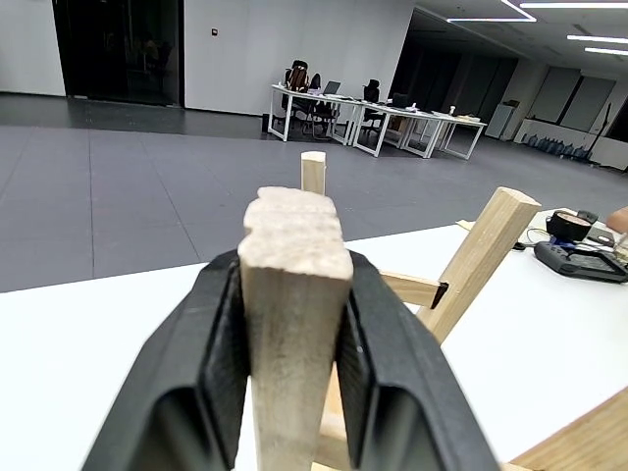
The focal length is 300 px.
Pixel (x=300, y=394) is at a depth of 8.1 cm.
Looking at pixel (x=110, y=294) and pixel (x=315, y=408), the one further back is pixel (x=110, y=294).
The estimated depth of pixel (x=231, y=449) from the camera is 6.4 cm.
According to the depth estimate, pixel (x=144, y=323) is 34.6 cm from the camera.
